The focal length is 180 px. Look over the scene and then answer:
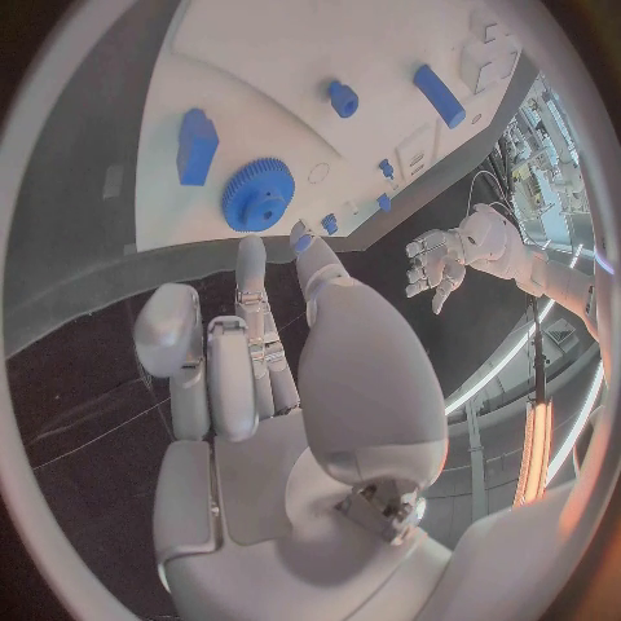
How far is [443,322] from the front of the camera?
91.3cm

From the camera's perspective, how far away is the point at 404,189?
298 mm

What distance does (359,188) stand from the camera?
211 mm

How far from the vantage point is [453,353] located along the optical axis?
92.1cm

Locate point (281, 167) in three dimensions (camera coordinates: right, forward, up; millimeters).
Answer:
(-17, 110, 83)

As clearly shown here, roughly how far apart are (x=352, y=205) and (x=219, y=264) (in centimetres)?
19.3

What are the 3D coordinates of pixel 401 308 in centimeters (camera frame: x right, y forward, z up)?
(58.8, 96.7, 0.9)

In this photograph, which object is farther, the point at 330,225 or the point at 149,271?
the point at 330,225

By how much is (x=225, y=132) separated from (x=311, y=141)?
6.6 cm

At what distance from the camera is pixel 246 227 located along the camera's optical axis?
4.88 inches

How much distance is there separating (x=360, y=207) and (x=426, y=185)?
0.821 ft

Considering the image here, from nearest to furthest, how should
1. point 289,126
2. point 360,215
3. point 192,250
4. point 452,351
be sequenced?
point 289,126
point 192,250
point 360,215
point 452,351

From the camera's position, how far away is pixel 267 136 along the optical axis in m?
0.088

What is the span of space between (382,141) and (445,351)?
1.226m

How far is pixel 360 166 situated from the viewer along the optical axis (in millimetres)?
166

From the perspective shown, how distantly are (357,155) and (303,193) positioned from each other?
0.214 ft

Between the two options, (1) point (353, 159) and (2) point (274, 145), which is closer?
(2) point (274, 145)

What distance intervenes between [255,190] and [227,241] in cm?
7.6

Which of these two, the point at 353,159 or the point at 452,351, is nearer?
the point at 353,159

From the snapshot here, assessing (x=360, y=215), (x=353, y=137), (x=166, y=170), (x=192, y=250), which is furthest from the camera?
(x=360, y=215)

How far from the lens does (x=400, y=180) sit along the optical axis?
0.801 feet

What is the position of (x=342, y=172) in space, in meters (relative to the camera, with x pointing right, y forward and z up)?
(0.040, 0.163, 0.118)

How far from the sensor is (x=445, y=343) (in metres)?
0.927
